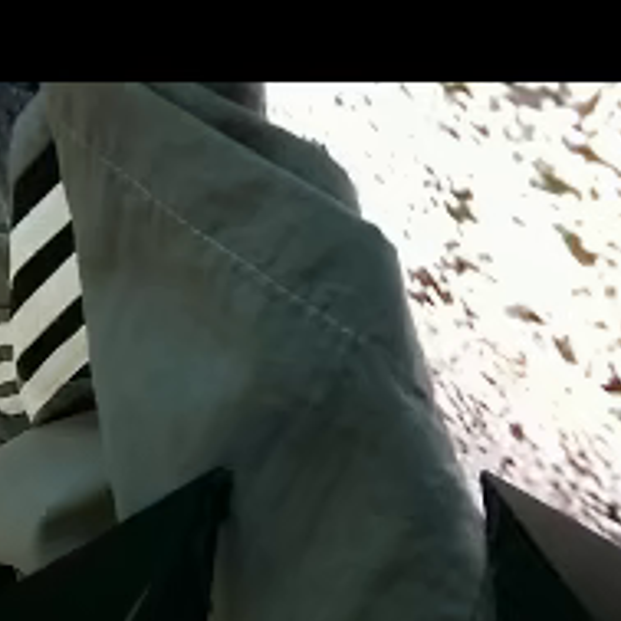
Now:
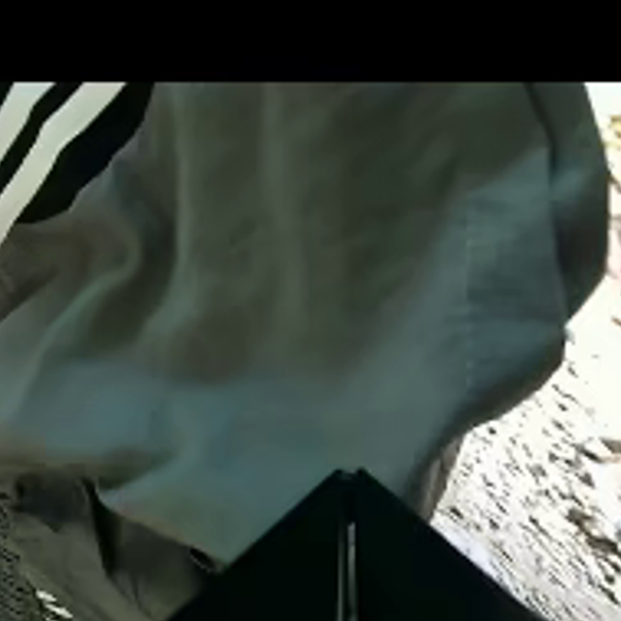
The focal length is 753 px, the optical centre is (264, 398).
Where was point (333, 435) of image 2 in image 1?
out of view
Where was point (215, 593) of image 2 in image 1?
on the gripper
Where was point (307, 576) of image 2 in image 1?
on the gripper
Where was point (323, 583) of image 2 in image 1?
on the gripper
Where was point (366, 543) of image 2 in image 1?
on the gripper
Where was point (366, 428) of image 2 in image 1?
out of view
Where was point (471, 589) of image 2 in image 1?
on the gripper
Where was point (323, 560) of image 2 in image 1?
on the gripper
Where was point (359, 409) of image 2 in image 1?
out of view
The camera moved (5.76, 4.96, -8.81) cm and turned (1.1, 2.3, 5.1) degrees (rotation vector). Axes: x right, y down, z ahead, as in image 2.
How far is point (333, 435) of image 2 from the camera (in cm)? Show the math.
Same point in image 1: out of view, so can't triangulate
Depth by eye: about 22.1 cm
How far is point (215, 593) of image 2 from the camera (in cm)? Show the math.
Same point in image 1: it moves with the camera, so can't triangulate
Depth by eye: about 10.9 cm
